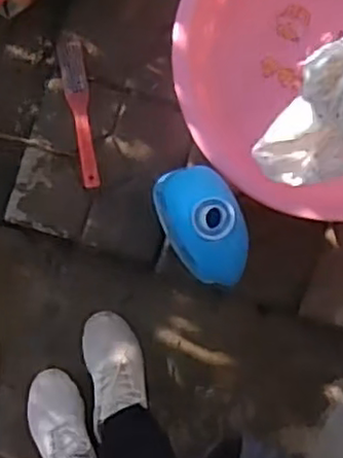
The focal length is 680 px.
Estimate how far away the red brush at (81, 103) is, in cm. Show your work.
Edge pixels: (67, 34), (89, 189)
True size across the view ~ 24.8 cm
Size in the image = sqrt((89 - 67)**2 + (189 - 34)**2) = 157 px
Depth = focal length * true size / size in the image = 680 * 24.8 / 157 = 107.4 cm
